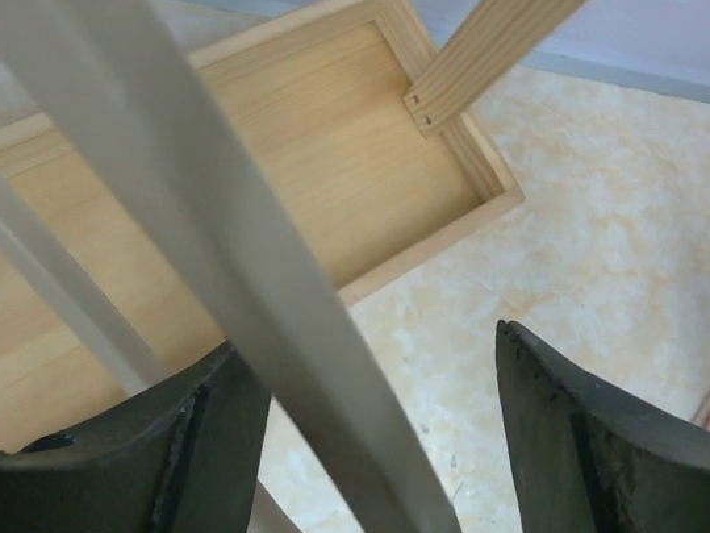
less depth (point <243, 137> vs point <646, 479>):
Point <646, 479>.
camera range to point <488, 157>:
49.1 cm.
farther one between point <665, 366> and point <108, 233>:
Point <665, 366>.
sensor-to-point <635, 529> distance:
6.5 cm.
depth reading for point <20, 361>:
43.3 cm.
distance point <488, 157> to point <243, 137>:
21.4 cm.
